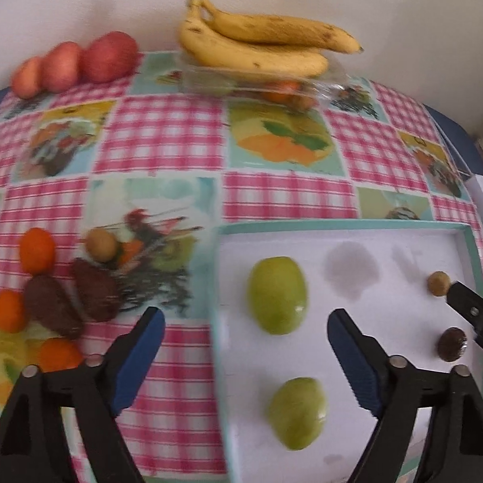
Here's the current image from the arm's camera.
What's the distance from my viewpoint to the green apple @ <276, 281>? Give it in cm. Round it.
15 cm.
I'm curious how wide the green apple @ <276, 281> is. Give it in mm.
38 mm.
